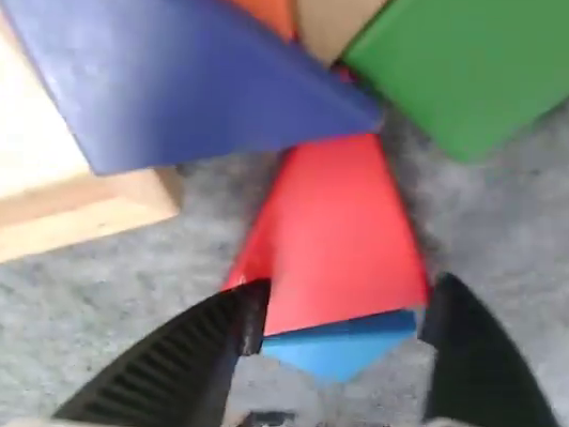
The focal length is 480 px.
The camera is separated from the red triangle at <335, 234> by 11.1 centimeters.
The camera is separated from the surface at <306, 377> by 17.5 centimeters.
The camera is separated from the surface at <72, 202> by 9.8 centimeters.
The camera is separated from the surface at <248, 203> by 10.7 centimeters.
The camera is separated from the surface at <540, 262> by 12.7 centimeters.
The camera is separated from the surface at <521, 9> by 7.5 centimeters.
